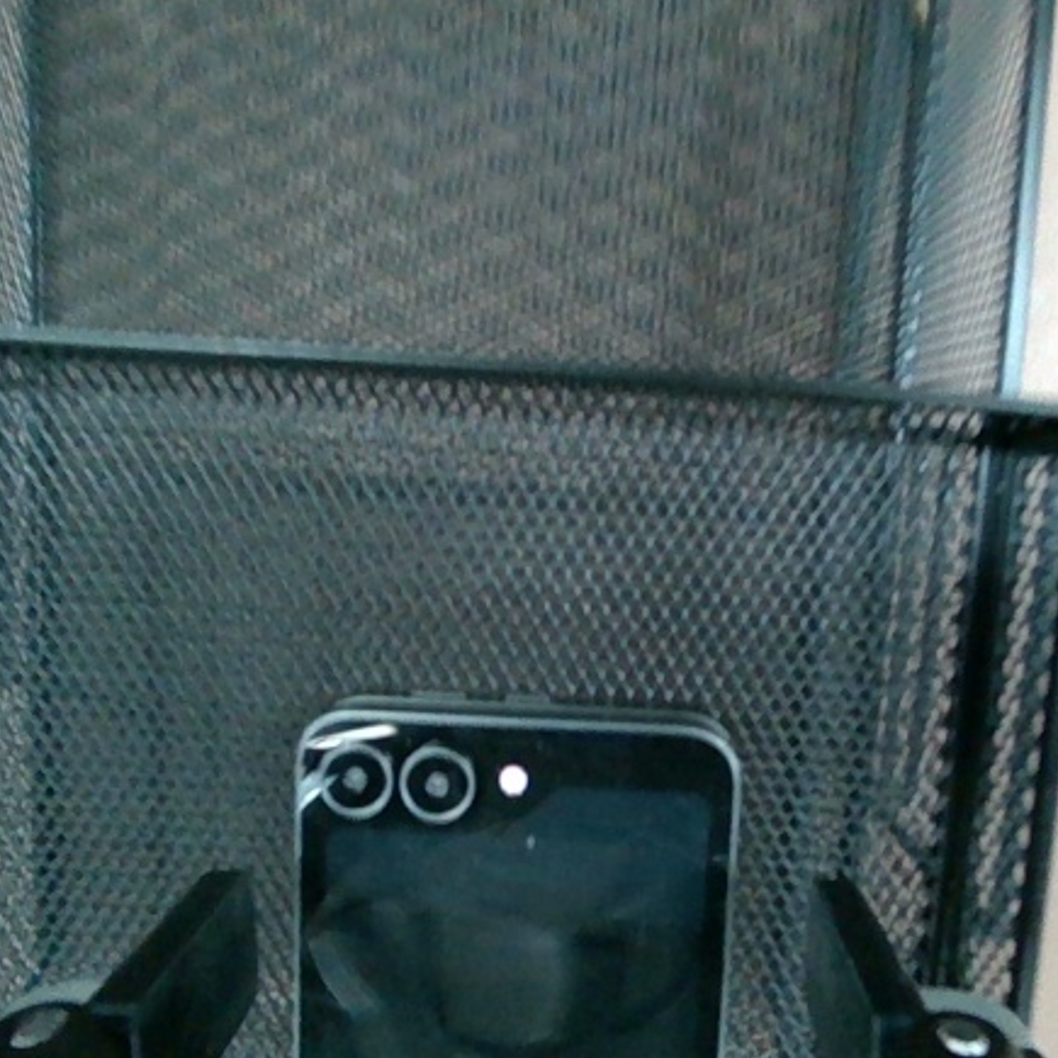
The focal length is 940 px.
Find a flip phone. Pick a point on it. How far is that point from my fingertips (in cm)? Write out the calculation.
Where the fingertips would meet: pixel (540, 900), depth ~ 16.4 cm
Flip phone: pixel (514, 944), depth ~ 15.2 cm
Forward = object depth - fingertip depth = 15.2 - 16.4 = -1.2 cm
Right of the fingertips ~ -0.3 cm
Down from the fingertips ~ 0.3 cm
Straight-line distance = sqrt(forward**2 + right**2 + down**2) = sqrt((-1.2)**2 + (-0.3)**2 + 0.3**2) = 1.3 cm
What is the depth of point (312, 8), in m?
0.264
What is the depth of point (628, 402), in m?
0.143
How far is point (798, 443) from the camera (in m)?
0.277
